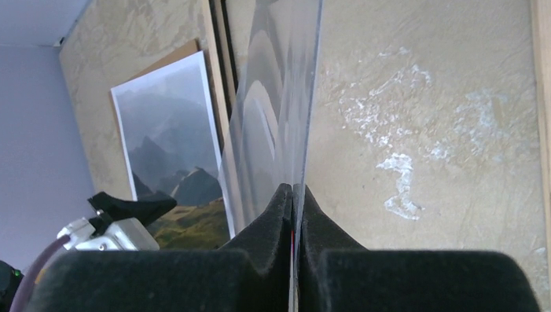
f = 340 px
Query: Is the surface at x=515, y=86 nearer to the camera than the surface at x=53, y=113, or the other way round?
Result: the surface at x=515, y=86
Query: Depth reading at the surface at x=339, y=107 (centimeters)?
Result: 32.3 cm
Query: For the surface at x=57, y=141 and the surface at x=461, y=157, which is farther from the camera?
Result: the surface at x=57, y=141
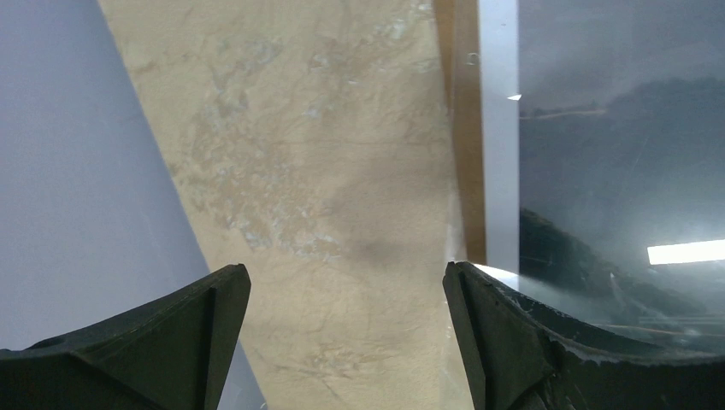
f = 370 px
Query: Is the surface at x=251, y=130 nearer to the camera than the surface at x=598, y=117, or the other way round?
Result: the surface at x=598, y=117
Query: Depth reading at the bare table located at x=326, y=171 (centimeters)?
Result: 18.3 cm
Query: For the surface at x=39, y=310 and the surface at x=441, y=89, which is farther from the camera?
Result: the surface at x=39, y=310
